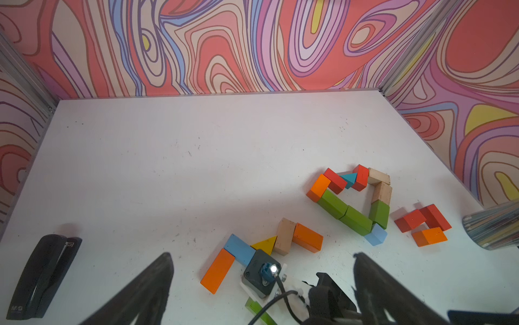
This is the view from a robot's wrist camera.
What forward distance along the approach axis separates the fingertips from the orange block at pixel column 219, row 269?
Answer: 138 millimetres.
What's the distance between the gripper's fingertips and the orange wooden brick at pixel column 316, row 192?
Answer: I estimate 363 millimetres.
The gripper must shift which way to line up with the orange block at pixel column 219, row 269, left or right?
Answer: It's left for the orange block at pixel column 219, row 269.
up or down in the picture so the gripper points at the orange block at pixel column 219, row 269
Answer: Down.
